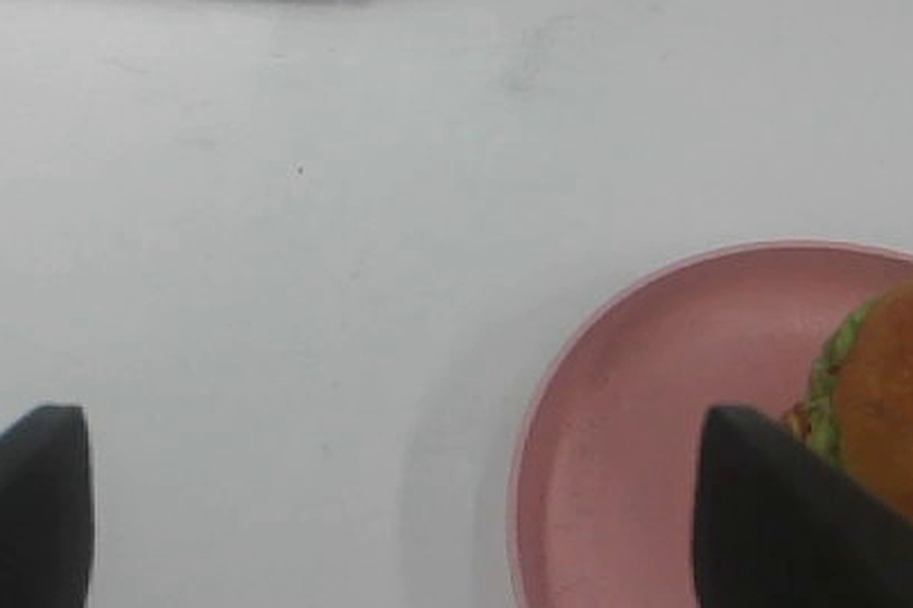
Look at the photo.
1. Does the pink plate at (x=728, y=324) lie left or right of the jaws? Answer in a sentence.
Relative to the gripper, the pink plate at (x=728, y=324) is on the right.
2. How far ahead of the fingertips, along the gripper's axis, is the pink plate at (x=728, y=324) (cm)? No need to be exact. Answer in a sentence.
Only counting the approach direction, the pink plate at (x=728, y=324) is forward of the fingertip plane by 24 cm.
